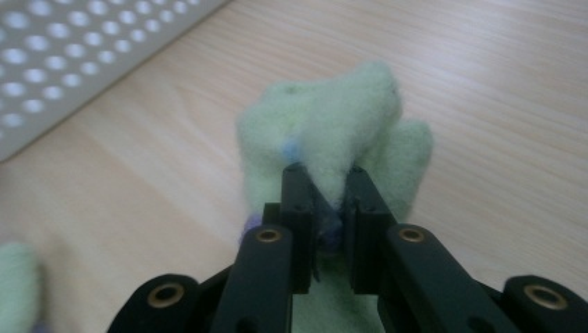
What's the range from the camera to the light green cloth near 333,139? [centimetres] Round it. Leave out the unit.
8
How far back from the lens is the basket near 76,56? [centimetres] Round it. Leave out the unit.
21
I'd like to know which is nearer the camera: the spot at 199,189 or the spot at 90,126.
spot at 199,189
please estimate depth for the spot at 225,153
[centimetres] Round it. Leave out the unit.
20
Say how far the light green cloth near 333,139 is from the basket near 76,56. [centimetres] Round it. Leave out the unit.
22
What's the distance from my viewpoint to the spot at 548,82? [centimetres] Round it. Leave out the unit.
20
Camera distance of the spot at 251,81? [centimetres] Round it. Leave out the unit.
23
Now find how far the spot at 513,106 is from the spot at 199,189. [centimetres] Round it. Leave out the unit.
21
